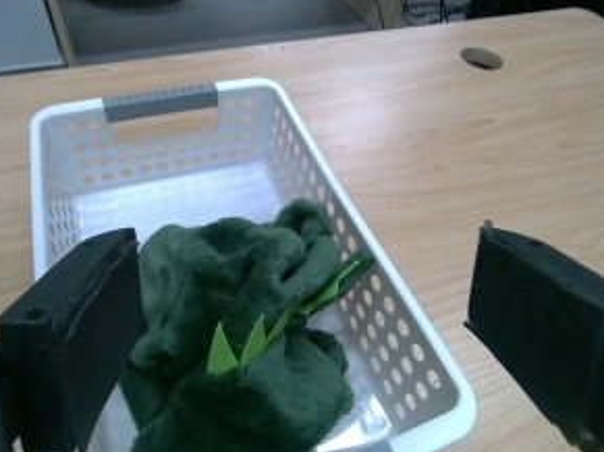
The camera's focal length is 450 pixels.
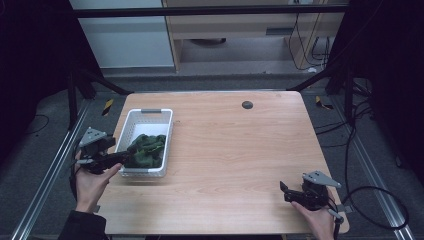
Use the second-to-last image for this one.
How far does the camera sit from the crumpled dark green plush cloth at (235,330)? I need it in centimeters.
17.0 cm
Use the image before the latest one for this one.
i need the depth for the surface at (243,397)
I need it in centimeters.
16.3 cm
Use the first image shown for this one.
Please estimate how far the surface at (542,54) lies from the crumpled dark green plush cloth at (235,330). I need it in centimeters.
56.4 cm
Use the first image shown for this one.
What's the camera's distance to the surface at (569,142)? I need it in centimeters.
46.3 cm
